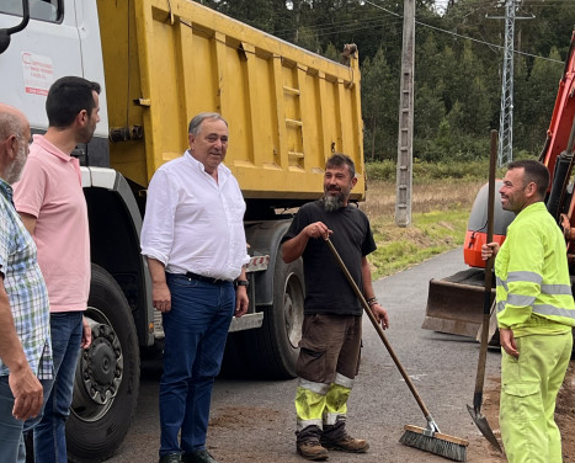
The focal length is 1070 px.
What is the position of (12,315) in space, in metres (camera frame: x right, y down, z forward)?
(-0.86, 0.26, 3.29)

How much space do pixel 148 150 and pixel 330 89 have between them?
13.9 ft

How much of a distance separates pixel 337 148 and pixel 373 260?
27.0 ft

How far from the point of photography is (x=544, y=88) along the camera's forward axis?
69.8 meters

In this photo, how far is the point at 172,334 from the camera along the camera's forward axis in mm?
5389

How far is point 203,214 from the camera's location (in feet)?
17.8

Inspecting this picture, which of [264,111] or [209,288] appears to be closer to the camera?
[209,288]

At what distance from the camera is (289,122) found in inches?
356

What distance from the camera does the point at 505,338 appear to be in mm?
5285

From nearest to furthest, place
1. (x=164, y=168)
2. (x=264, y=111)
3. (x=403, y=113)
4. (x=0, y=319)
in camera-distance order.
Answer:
(x=0, y=319) < (x=164, y=168) < (x=264, y=111) < (x=403, y=113)

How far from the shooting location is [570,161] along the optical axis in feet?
31.4

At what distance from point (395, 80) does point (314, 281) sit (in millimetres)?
62354

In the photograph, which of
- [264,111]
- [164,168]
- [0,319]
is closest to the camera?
[0,319]

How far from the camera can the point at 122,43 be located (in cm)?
629

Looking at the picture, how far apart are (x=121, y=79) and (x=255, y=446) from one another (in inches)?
90.8

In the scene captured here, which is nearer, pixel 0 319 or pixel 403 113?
pixel 0 319

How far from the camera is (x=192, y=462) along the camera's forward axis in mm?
5559

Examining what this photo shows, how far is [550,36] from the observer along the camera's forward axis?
7402cm

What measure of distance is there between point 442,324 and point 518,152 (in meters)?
56.8

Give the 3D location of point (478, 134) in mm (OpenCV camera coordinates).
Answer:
(11629, -5880, 67651)

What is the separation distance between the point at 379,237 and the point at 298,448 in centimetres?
1616

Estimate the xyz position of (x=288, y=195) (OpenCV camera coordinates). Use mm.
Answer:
(5, -298, 8940)

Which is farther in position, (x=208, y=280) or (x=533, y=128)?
(x=533, y=128)
